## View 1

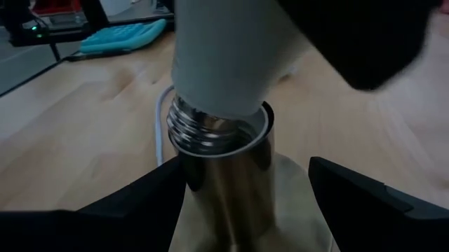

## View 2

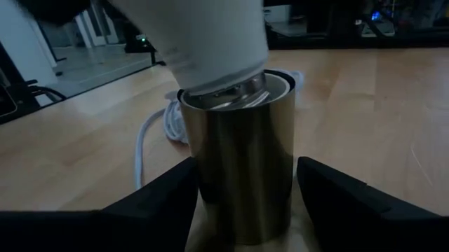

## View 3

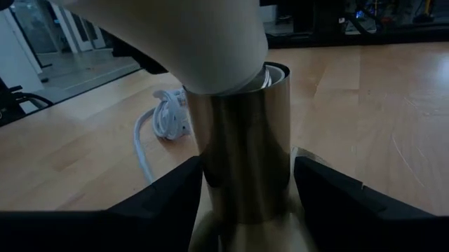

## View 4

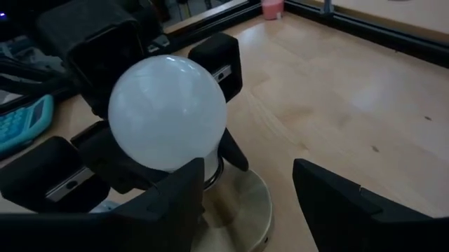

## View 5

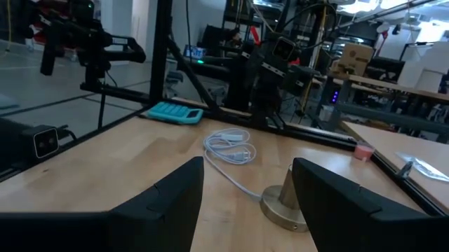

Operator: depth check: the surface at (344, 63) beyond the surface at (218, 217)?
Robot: yes
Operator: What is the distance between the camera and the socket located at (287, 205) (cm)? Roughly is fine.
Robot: approximately 36 cm
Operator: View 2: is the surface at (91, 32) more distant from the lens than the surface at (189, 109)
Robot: yes
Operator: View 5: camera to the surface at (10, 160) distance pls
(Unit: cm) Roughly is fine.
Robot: approximately 36 cm
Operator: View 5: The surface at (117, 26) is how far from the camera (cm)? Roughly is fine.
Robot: approximately 369 cm
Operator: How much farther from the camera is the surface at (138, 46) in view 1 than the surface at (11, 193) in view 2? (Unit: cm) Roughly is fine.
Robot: 25 cm
